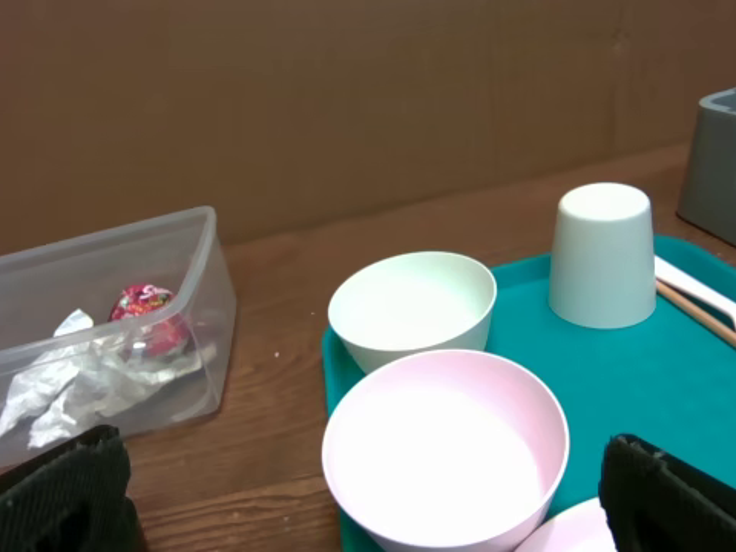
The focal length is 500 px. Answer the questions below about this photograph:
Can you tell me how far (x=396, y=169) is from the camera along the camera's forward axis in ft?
1.96

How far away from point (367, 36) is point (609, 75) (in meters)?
0.28

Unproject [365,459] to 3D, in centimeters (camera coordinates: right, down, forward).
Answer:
(-0.1, 10.0, 27.0)

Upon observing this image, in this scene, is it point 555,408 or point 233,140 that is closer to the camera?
point 555,408

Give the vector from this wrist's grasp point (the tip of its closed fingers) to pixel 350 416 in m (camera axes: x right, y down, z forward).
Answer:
(-0.008, 0.043, 0.180)

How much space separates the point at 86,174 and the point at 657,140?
0.68 m

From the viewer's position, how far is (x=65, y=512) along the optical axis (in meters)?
0.08

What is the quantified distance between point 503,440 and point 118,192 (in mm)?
516

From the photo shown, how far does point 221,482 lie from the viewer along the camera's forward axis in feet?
1.01

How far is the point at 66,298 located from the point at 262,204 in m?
0.23

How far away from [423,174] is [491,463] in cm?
40.3

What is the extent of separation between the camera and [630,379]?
12.12 inches

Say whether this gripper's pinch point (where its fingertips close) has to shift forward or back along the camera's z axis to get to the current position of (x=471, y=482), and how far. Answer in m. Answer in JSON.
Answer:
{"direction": "forward", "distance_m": 0.167}

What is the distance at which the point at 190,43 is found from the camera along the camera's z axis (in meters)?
0.51

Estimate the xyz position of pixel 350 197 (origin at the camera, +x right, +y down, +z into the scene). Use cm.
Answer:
(-2.2, -9.6, 60.8)

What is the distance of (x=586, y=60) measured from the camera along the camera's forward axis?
55.6cm

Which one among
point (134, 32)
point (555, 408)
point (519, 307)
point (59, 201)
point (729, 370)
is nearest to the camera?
point (555, 408)

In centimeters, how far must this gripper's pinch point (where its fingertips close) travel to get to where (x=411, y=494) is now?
18.8

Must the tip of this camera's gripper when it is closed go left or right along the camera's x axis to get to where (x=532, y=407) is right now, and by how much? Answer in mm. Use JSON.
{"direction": "right", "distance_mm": 87}

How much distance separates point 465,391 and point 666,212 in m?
0.32

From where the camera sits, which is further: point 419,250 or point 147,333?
point 419,250

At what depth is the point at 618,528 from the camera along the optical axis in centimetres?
9.0

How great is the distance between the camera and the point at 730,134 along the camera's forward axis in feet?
1.28

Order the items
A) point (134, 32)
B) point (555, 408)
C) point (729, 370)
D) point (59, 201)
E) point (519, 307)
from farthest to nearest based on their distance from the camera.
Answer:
point (59, 201) → point (134, 32) → point (519, 307) → point (729, 370) → point (555, 408)

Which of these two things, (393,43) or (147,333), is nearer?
(147,333)

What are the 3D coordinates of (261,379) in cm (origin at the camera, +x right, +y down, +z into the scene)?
(-8.3, 8.0, 38.5)

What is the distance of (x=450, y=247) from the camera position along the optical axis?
0.50 m
